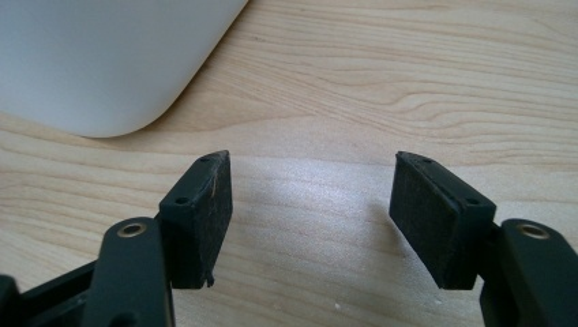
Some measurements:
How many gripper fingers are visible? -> Two gripper fingers are visible.
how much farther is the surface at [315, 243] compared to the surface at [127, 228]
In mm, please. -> 42 mm
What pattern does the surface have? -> It has a light wood grain with wavy lines.
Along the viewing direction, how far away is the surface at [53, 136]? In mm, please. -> 135 mm
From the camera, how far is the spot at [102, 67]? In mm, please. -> 93 mm
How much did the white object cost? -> Can't tell from the photo.
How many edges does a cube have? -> Twelve edges.
